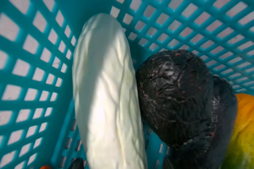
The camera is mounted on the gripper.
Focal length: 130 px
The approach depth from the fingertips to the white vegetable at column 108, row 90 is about 0.7 cm.
